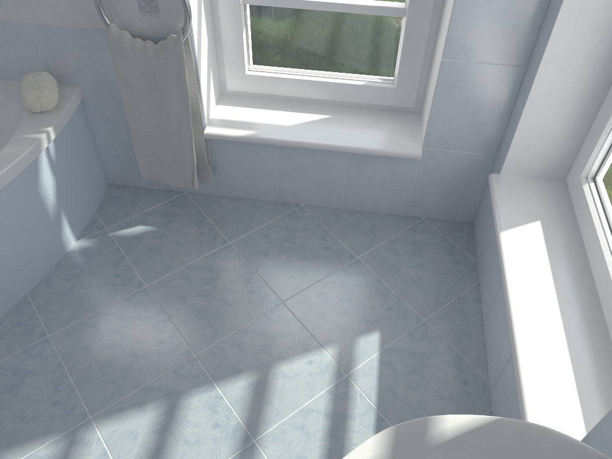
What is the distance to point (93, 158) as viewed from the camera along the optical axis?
2.06m

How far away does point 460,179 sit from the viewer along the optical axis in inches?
76.9

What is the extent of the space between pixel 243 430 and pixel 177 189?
1033 mm

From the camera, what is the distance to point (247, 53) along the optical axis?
1.94 metres

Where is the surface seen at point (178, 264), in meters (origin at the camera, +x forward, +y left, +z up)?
(1.94, 0.45, -0.12)

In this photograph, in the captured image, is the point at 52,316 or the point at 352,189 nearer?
the point at 52,316

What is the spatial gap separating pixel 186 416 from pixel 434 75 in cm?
129

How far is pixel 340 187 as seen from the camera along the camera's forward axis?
2.06 meters

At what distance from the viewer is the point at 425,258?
6.47 ft

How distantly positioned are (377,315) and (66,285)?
1.05m

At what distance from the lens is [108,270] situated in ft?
6.27

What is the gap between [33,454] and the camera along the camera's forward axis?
58.1 inches

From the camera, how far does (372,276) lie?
6.29ft

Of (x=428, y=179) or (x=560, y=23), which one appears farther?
(x=428, y=179)

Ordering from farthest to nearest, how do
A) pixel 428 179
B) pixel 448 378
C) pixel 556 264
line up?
1. pixel 428 179
2. pixel 448 378
3. pixel 556 264

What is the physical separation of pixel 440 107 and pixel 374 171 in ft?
1.12

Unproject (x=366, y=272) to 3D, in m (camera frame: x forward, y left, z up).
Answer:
(1.93, -0.21, -0.15)

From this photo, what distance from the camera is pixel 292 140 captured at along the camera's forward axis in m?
1.89

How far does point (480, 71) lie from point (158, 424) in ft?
4.57

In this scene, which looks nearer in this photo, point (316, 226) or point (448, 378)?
point (448, 378)

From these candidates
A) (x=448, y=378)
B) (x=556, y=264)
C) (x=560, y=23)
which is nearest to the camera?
(x=560, y=23)

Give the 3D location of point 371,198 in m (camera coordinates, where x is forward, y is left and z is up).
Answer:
(2.08, -0.25, 0.12)

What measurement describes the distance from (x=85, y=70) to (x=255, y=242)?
819mm
